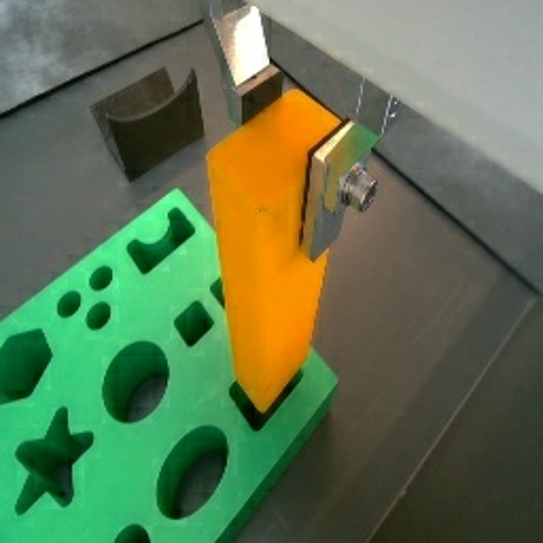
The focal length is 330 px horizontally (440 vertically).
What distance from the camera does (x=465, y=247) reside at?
37.8cm

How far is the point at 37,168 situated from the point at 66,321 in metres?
0.27

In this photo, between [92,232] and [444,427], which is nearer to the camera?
[444,427]

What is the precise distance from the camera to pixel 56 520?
0.718 ft

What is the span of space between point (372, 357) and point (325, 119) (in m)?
0.23

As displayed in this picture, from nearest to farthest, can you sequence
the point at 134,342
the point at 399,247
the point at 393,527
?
the point at 393,527
the point at 134,342
the point at 399,247

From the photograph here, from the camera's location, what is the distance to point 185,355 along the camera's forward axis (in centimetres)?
27.1

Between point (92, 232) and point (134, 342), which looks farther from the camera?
point (92, 232)

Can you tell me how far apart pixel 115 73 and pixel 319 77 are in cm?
34.6

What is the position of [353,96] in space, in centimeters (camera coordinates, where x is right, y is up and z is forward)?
(12.6, 19.0, 47.3)

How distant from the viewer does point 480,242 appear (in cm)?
38.0

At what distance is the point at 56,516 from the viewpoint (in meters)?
0.22

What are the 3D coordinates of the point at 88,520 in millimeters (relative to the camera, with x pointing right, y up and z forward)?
(-118, -123, 218)

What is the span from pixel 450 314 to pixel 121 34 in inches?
24.00

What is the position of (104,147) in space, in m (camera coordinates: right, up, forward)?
(-0.231, 0.137, 0.476)

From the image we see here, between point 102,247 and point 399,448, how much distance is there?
308 millimetres

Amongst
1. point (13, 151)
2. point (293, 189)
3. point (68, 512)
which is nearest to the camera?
point (293, 189)

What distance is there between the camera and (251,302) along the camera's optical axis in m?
0.15

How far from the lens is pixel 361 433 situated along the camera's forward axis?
0.946 ft

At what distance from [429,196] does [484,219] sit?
64 millimetres

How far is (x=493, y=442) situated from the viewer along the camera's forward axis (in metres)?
0.23

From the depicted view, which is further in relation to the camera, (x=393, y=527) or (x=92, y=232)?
(x=92, y=232)

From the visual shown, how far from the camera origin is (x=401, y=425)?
29.1cm
